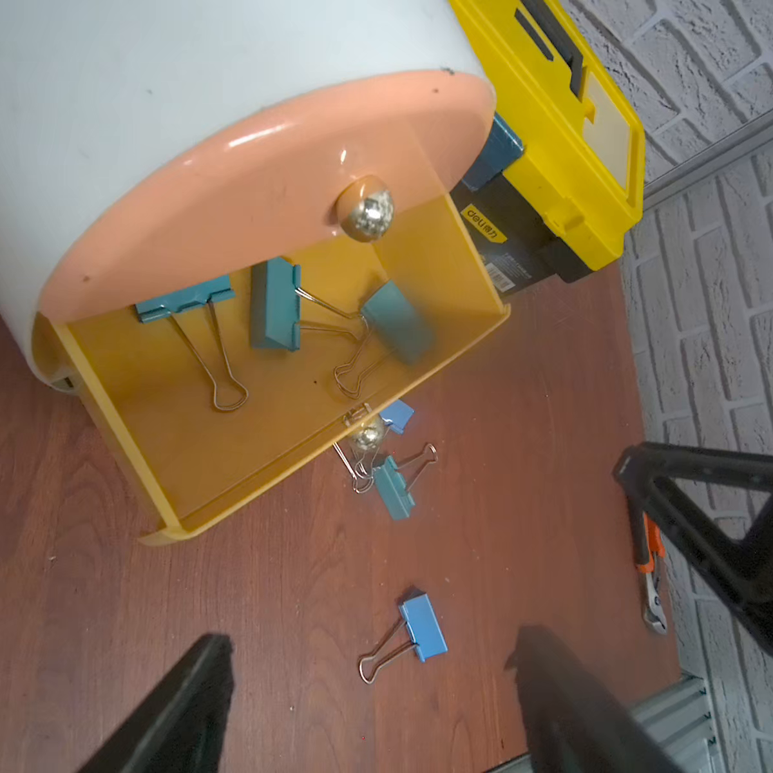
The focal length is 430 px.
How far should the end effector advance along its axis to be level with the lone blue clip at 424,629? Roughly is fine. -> About 0.19 metres.
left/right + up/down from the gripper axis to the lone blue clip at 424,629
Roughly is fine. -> Shift 0.04 metres to the right and 0.26 metres down.
